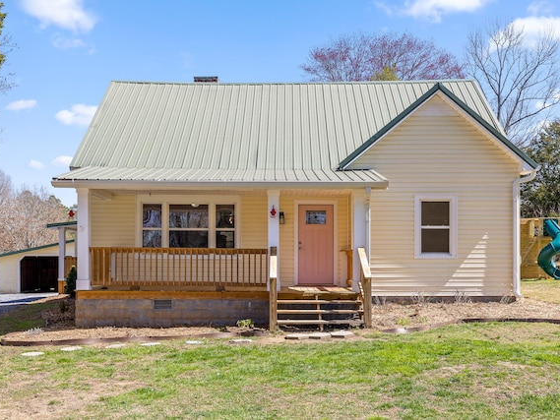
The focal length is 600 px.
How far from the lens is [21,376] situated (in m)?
8.10

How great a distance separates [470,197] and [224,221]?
231 inches

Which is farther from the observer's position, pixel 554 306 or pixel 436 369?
pixel 554 306

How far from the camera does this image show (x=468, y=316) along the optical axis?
1218cm

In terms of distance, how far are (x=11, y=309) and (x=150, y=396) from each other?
11.7 m

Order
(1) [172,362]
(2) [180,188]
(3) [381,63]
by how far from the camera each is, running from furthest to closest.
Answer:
(3) [381,63] → (2) [180,188] → (1) [172,362]

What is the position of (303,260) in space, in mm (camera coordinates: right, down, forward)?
(581, 1232, 14718)

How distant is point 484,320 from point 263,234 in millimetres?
5540

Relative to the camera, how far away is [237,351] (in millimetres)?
9281

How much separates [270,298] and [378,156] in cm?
451

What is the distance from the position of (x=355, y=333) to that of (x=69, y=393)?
5.21 metres

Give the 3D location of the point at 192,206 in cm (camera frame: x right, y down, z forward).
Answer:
(-213, -10, 1460)

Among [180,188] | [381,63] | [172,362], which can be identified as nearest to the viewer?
[172,362]

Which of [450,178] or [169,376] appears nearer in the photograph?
[169,376]

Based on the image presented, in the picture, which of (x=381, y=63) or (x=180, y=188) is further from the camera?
(x=381, y=63)

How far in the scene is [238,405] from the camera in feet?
21.0

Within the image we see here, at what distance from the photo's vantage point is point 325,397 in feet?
21.7

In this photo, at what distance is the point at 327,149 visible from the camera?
48.5 feet

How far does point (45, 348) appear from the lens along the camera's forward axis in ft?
33.2

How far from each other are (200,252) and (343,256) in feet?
12.1

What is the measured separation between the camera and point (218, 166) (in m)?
14.2

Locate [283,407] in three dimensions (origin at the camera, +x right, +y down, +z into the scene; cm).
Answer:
(4, 208, 632)

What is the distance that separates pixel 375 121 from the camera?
15.7 m
